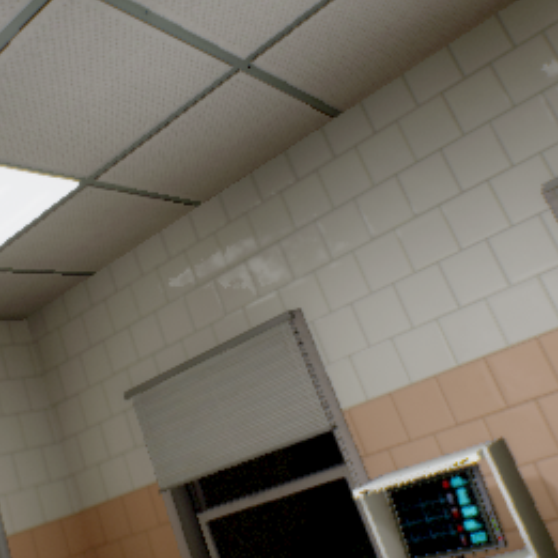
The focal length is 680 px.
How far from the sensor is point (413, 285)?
3550mm

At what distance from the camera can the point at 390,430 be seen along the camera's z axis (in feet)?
11.8

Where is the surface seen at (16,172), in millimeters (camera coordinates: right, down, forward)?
(-1199, -486, 2956)

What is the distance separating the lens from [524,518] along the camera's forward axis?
2.81 m

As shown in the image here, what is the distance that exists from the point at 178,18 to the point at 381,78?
4.59ft

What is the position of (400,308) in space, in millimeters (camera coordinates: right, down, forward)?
(592, 146, 3580)

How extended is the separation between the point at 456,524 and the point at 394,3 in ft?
7.00

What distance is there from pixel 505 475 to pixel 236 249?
1.92 metres

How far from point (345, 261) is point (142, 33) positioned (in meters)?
1.75

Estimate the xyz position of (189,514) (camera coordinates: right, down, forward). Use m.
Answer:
(-0.58, 1.46, 4.27)

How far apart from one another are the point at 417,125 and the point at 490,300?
3.09 feet

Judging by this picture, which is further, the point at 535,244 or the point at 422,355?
the point at 422,355

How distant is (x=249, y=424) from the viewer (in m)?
3.91

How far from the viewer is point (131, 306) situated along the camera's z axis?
4.46 m

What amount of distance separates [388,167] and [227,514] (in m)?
2.25

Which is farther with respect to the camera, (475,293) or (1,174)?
(475,293)

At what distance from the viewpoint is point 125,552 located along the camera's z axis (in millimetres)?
4426

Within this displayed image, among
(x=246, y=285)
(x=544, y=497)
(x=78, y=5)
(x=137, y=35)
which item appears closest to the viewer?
(x=78, y=5)

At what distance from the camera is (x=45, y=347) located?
15.9 ft

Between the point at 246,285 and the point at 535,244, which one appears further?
the point at 246,285

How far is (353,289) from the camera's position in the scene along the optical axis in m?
3.71

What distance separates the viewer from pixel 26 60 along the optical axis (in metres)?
2.30

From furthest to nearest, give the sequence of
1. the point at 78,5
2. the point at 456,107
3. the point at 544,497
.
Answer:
the point at 456,107
the point at 544,497
the point at 78,5
